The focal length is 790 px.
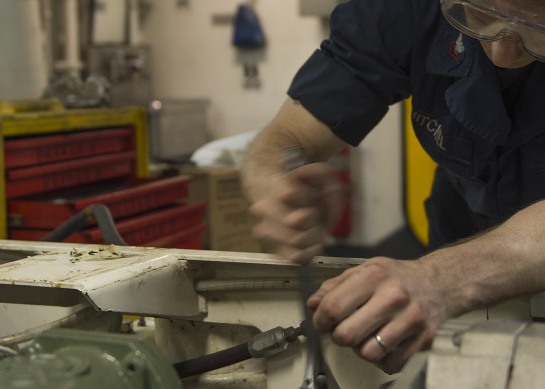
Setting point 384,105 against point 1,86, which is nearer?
point 384,105

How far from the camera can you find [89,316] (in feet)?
3.50

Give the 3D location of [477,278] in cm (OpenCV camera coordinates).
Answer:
(22, 9, 85)

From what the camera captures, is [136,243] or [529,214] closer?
[529,214]

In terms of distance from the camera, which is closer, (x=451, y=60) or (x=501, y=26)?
(x=501, y=26)

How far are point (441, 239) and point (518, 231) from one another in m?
0.68

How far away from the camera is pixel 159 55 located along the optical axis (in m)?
5.54

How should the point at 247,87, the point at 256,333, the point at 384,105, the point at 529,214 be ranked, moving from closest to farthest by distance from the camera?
the point at 529,214 < the point at 256,333 < the point at 384,105 < the point at 247,87

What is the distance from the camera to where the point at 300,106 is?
1.35m

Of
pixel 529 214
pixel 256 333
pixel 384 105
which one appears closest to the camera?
pixel 529 214

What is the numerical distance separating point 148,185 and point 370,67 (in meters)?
1.15

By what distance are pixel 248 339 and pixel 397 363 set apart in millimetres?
371

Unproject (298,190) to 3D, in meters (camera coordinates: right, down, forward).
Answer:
(0.03, -0.01, 0.99)

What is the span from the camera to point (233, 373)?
1113mm

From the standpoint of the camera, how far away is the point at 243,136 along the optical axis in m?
3.85

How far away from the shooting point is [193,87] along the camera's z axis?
5443 mm

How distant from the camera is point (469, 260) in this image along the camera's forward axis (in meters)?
0.87

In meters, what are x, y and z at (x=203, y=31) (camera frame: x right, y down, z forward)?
(-0.47, -1.12, 5.35)

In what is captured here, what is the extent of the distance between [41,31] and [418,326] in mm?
3382

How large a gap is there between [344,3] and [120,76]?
3.84 metres

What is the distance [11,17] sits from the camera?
11.9 ft

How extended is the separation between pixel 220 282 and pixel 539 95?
0.57 m

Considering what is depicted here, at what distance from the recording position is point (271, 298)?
106 centimetres
